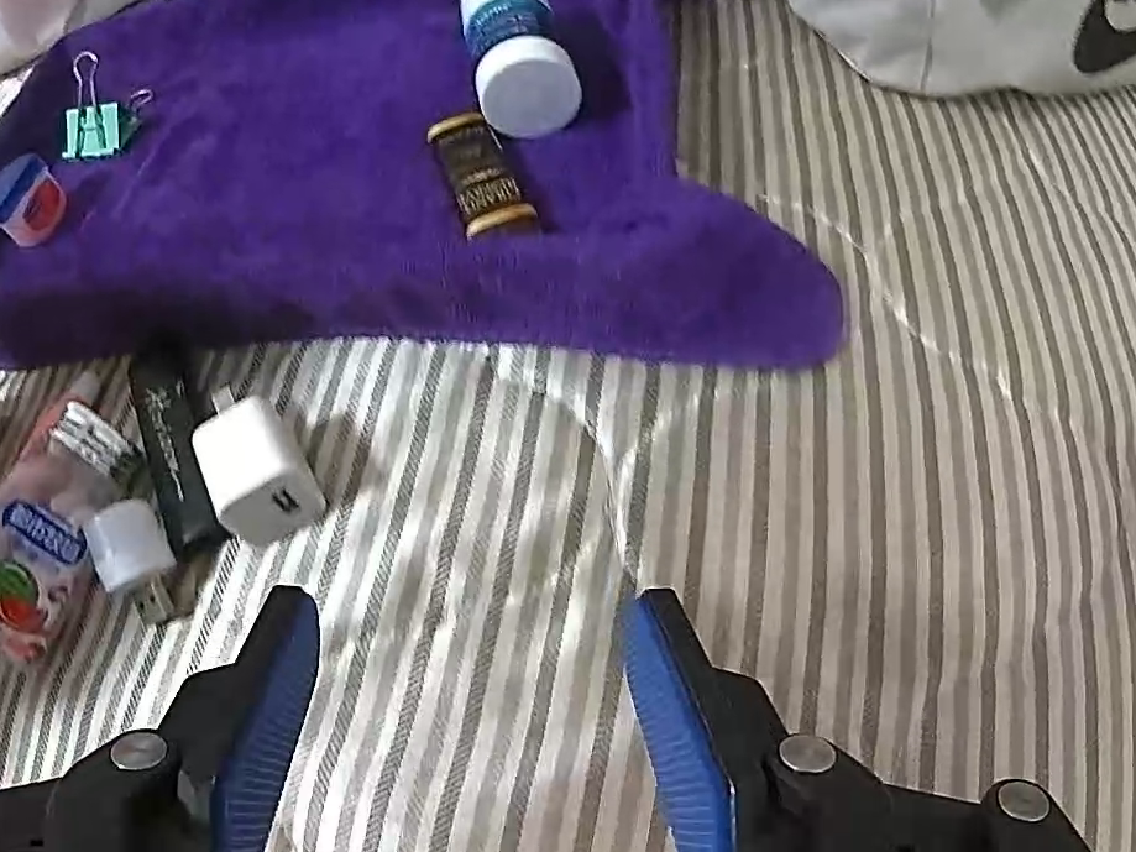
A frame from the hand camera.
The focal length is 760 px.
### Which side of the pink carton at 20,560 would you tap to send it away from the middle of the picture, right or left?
Right.

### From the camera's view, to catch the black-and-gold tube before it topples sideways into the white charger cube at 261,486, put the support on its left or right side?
Left.

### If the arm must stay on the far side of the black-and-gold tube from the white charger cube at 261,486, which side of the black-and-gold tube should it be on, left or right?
Right.

